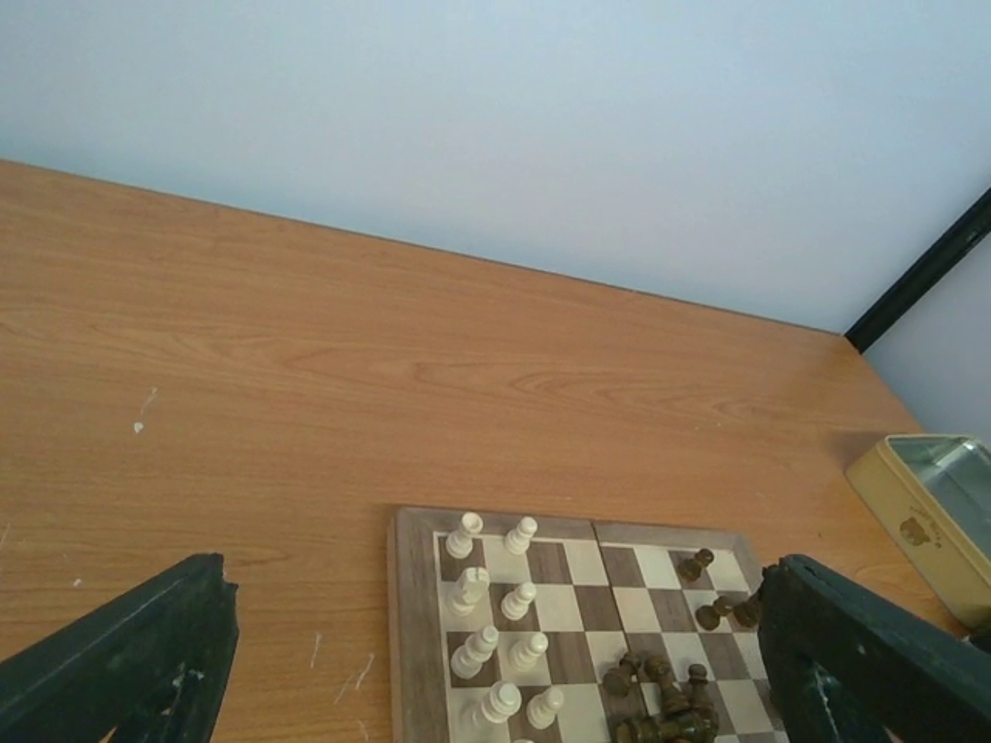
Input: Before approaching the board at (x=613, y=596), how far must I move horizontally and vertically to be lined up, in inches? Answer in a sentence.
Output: 3.0 in to the right and 9.0 in down should do it.
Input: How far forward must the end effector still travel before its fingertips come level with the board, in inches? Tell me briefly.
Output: 9.0 in forward.
